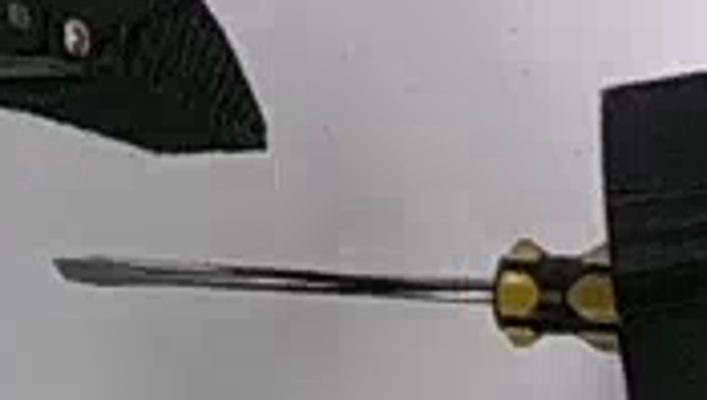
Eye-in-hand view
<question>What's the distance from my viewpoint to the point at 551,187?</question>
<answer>That's 353 mm.</answer>
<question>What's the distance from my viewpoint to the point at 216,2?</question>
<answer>That's 295 mm.</answer>
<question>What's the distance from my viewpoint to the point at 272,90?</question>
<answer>That's 306 mm.</answer>
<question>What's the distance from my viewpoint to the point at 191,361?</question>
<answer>That's 314 mm.</answer>
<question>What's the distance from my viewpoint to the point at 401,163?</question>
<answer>That's 328 mm.</answer>
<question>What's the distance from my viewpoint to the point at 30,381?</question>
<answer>That's 297 mm.</answer>
